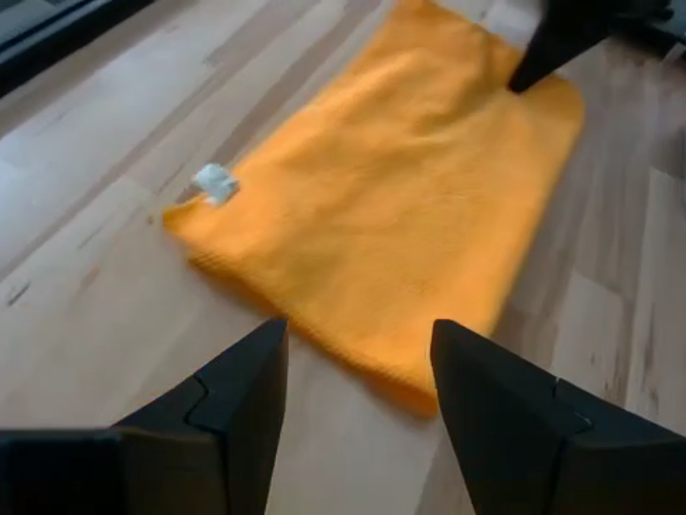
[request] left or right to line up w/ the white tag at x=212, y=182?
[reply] left
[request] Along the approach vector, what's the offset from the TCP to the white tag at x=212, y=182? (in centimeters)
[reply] 17.4 cm
